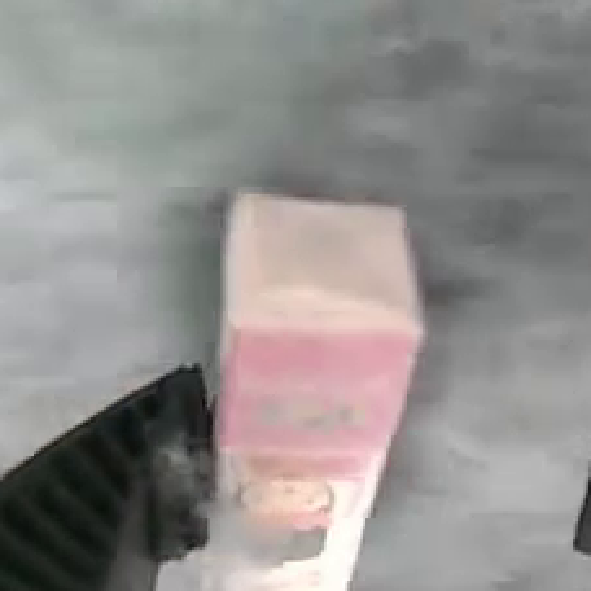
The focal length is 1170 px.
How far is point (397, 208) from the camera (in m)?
0.108
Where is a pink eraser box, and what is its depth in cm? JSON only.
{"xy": [320, 333], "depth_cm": 9.6}
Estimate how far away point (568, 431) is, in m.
0.131
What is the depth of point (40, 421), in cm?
13.0
